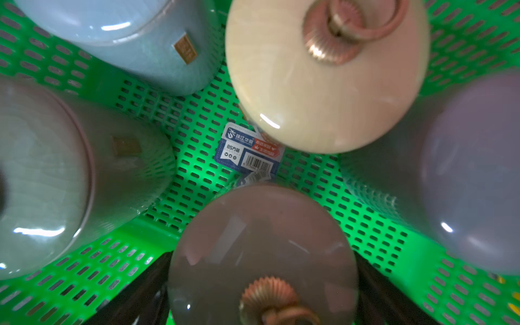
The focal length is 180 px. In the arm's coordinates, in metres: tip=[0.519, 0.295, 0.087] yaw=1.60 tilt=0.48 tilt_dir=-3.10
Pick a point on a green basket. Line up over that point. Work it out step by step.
Green basket: pixel (58, 296)
Where the gripper would land: (257, 263)
Error right in the picture ≈ -0.112 m
Error up in the picture ≈ -0.022 m
Picture right, in the arm's axes = (cos(yaw), sin(yaw)) = (cos(1.60), sin(1.60)) = (-0.029, 1.000)
Picture up, in the arm's axes = (-sin(yaw), cos(yaw)) = (-1.000, -0.029)
Move = error right × picture right + error up × picture up = -0.112 × (-0.029, 1.000) + (-0.022) × (-1.000, -0.029) = (0.025, -0.111) m
Target = tip + move = (0.519, 0.295) + (0.025, -0.111) = (0.544, 0.184) m
Length of the move = √(0.025² + (-0.111)²) = 0.114 m
Already lined up (within 0.02 m)? 0.114 ≥ 0.02, so no
